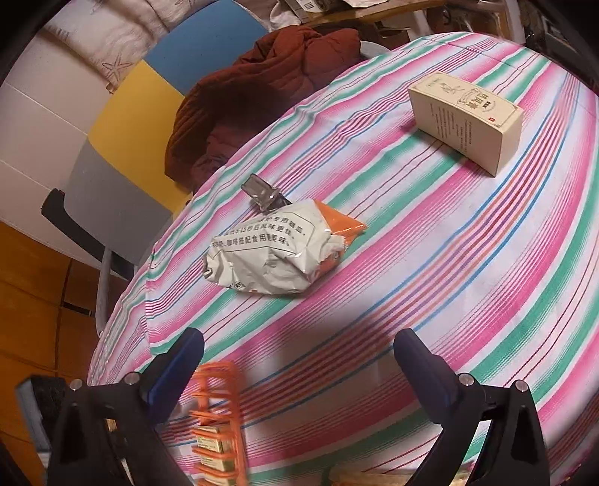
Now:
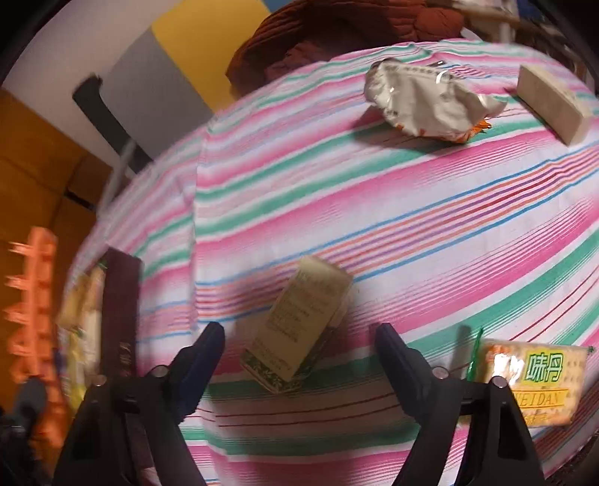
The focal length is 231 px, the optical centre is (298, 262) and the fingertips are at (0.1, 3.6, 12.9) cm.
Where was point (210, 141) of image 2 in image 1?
[151, 291]
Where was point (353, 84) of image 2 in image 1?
[241, 204]
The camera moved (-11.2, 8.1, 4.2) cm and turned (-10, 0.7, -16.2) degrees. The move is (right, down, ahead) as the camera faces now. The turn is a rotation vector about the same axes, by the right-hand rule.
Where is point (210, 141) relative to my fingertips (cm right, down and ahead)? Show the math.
In image 1: (151, 291)
Lens distortion: too large to triangulate
Depth ~ 25.5 cm
Right of the camera ~ -11.3 cm
Down from the camera ~ -15.7 cm
From the fingertips = (right, down, depth) - fingertips = (-11.3, -15.7, 25.5) - (0.1, 3.6, 12.9) = (-11.4, -19.3, 12.6) cm
Between the fingers? no
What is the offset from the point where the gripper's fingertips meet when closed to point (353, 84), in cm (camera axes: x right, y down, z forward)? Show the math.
In image 1: (241, 204)
Lens distortion: too large to triangulate
Depth ~ 20.9 cm
Right of the camera ~ 6.6 cm
Down from the camera ~ -21.2 cm
From the fingertips = (right, down, depth) - fingertips = (6.6, -21.2, 20.9) - (0.1, 3.6, 12.9) = (6.5, -24.8, 8.0) cm
Between the fingers? no
